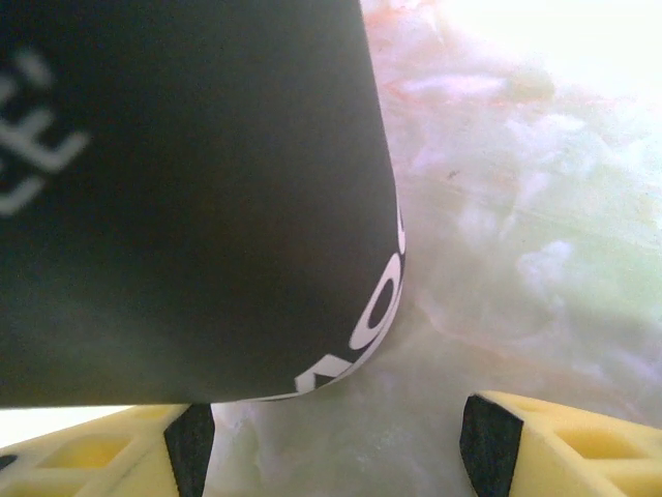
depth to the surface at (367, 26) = 13.9 cm
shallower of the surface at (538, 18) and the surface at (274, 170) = The surface at (274, 170)
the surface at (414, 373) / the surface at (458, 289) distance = 2.4 cm
